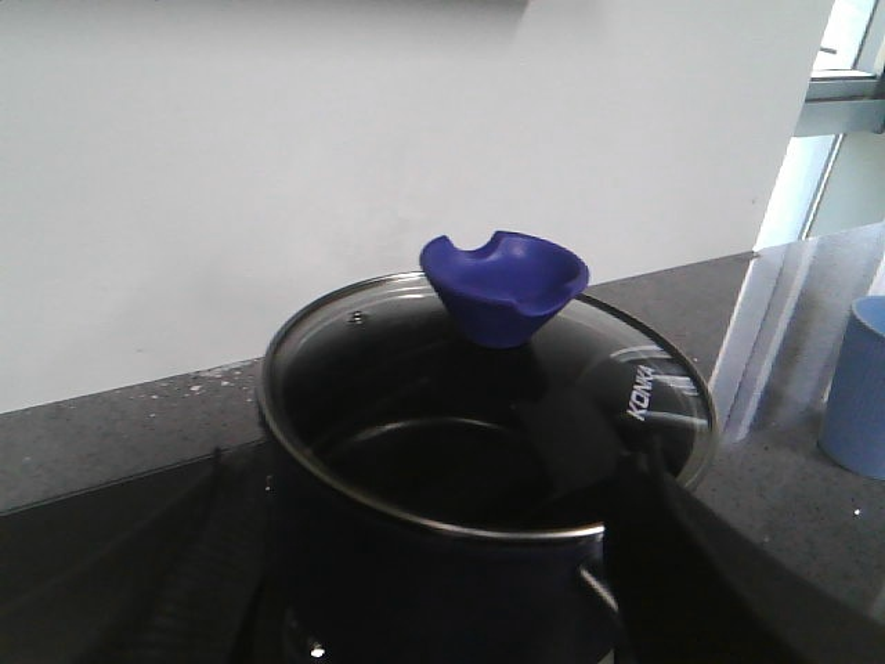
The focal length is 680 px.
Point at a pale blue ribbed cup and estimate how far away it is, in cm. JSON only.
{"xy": [852, 436], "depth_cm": 46.0}
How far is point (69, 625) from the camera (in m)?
0.061
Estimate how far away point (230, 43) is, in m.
0.418
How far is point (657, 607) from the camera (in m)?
0.082
